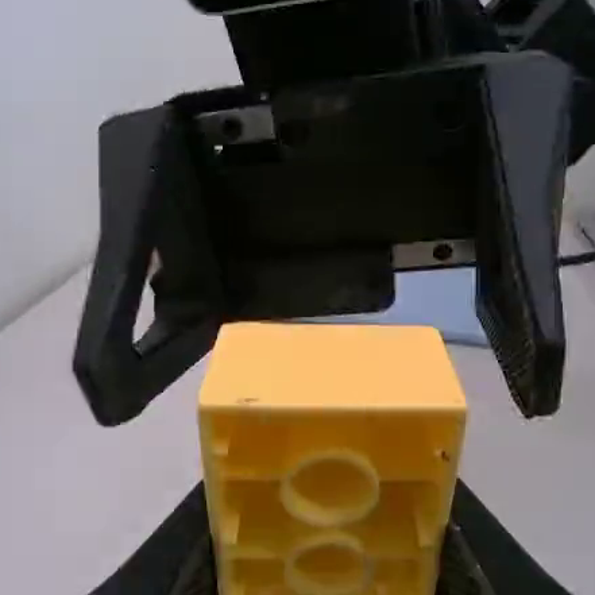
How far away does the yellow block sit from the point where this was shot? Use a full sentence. Judging by eye, the yellow block is 6.5 centimeters from the camera.
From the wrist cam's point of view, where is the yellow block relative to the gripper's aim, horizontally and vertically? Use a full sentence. You point straight at the yellow block after moving 0.0 centimeters right and 3.0 centimeters up.
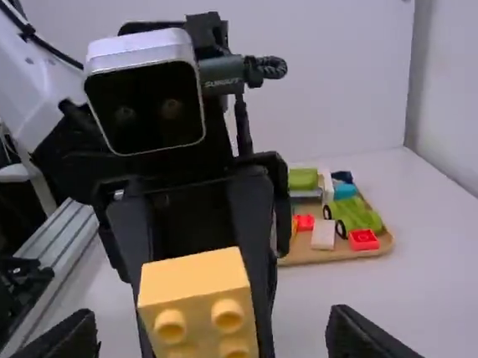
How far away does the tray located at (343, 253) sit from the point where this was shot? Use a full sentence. Judging by eye, the tray located at (343, 253) is 46.1 centimeters from the camera.
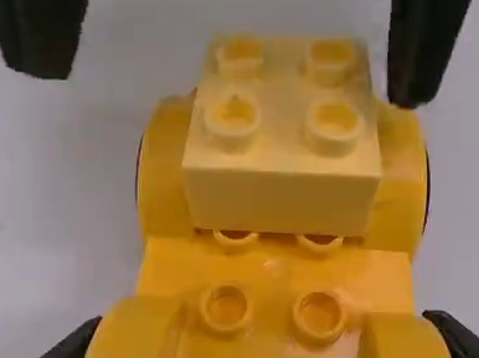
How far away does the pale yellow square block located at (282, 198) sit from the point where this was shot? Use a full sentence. Judging by eye, the pale yellow square block is 8.2 centimeters from the camera.
